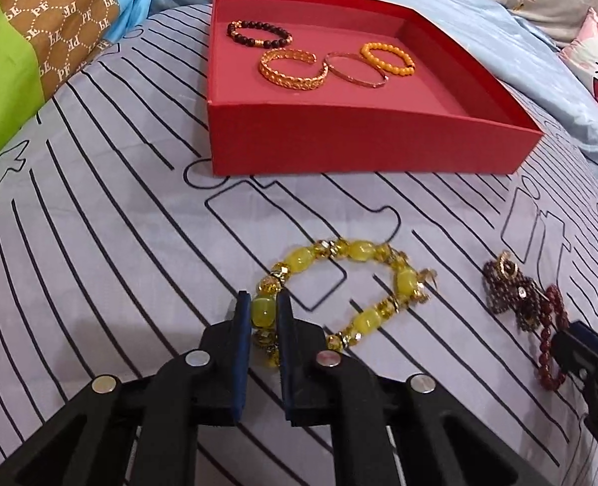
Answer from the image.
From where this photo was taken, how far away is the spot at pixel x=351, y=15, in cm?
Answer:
28.4 centimeters
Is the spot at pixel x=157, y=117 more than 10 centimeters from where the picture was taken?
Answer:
yes
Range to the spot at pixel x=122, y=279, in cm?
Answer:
12.3 centimeters
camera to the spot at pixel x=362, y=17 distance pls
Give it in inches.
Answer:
11.3 inches
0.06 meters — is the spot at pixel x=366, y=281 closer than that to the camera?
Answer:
no
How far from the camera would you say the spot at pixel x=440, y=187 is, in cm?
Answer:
18.8 centimeters
